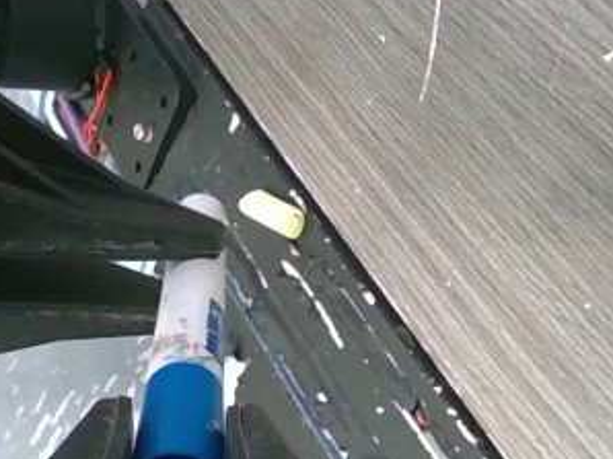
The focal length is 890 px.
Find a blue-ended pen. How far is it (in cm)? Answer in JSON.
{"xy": [175, 453], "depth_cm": 13.3}
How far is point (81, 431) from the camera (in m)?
0.125
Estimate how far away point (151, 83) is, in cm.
44.5
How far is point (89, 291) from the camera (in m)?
0.207
